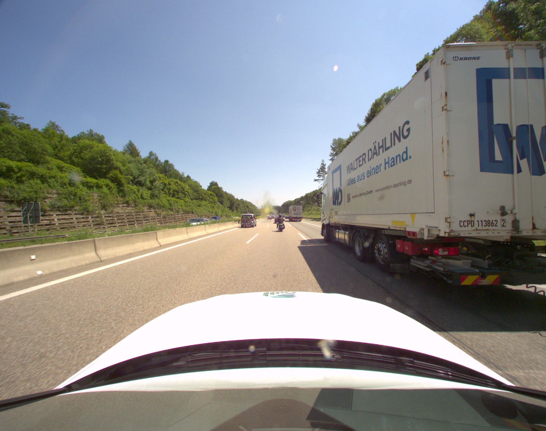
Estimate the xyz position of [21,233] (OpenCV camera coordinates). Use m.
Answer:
(-28.68, 2.15, 22.95)

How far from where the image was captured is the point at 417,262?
406 centimetres

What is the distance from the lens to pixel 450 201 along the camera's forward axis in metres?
2.99

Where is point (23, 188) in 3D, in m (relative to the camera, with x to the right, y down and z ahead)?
(-30.14, -3.03, 24.27)

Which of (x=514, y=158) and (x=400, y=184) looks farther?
(x=400, y=184)

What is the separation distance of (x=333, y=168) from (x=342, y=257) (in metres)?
4.13

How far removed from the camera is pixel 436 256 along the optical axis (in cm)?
339

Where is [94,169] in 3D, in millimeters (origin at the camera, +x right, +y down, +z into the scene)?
(-35569, -8661, 39796)

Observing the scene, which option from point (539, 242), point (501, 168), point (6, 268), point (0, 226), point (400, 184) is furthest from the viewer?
point (0, 226)

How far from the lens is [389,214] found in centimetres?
469

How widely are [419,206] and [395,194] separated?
826 millimetres

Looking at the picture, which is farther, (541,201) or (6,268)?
(6,268)

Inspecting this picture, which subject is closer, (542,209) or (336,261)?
(542,209)

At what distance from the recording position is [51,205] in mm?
26582

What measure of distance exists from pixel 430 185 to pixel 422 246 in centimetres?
108

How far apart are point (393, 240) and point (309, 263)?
247 cm

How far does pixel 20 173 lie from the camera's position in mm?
23977

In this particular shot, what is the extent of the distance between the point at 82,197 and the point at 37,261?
35077 millimetres

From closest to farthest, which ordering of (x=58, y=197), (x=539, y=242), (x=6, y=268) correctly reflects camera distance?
(x=539, y=242), (x=6, y=268), (x=58, y=197)

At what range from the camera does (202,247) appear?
32.6 ft

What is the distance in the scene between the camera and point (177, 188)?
7045 cm

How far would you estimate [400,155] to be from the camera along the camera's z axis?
421 centimetres

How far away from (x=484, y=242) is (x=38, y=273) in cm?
959
